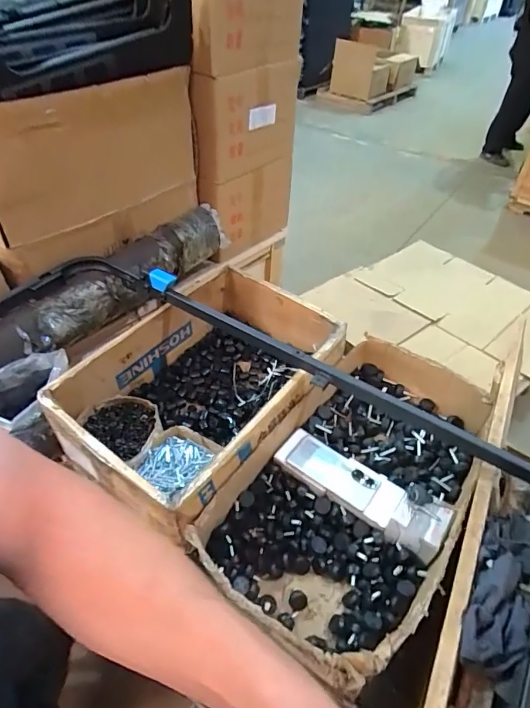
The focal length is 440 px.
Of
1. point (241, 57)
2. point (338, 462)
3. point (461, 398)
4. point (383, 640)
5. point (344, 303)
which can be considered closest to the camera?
point (383, 640)

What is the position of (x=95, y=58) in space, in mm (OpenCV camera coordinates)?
(-333, -579, 866)

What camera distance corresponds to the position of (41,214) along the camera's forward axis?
98.6 cm

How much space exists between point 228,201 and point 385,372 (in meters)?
0.767

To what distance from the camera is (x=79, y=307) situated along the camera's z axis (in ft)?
3.101

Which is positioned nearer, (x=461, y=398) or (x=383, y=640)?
(x=383, y=640)

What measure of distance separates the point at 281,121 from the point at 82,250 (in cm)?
68.4

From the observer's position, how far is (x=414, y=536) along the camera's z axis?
0.691m

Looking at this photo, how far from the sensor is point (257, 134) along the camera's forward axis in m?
1.234

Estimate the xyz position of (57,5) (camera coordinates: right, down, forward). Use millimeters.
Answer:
(-430, -720, 914)

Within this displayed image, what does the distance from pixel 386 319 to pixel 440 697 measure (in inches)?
66.01

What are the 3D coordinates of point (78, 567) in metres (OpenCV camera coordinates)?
(-0.138, 0.158, 0.326)

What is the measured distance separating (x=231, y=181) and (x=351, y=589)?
3.509 ft

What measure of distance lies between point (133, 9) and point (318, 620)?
1237 mm

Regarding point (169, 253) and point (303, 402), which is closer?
point (303, 402)

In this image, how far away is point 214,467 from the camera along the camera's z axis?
2.243ft

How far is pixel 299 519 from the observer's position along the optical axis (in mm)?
769

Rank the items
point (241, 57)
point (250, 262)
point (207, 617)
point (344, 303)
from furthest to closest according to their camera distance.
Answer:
point (344, 303)
point (250, 262)
point (241, 57)
point (207, 617)

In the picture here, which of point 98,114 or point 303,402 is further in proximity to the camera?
point 98,114

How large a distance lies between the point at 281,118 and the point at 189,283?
0.548m

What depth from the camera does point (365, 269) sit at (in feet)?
7.406

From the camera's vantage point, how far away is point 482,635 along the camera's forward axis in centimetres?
53.2

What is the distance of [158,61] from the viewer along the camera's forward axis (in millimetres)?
967
